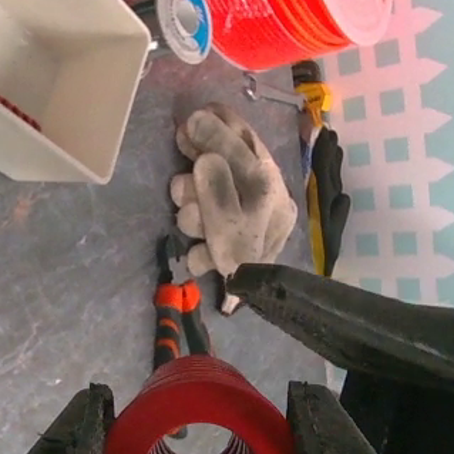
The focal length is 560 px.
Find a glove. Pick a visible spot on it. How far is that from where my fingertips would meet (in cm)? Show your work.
Where the fingertips would meet: at (211, 441), depth ≈ 9.5 cm
Glove: at (235, 204), depth ≈ 46.7 cm
Ahead = object depth − fingertip depth = 46.7 − 9.5 = 37.2 cm
Right of the fingertips ≈ 2.3 cm
Down from the fingertips ≈ -6.9 cm
Straight-line distance = √(ahead² + right² + down²) = √(37.2² + 2.3² + (-6.9)²) = 37.9 cm
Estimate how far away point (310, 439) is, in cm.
7.7
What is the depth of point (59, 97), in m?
0.348
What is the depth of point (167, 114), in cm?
47.0
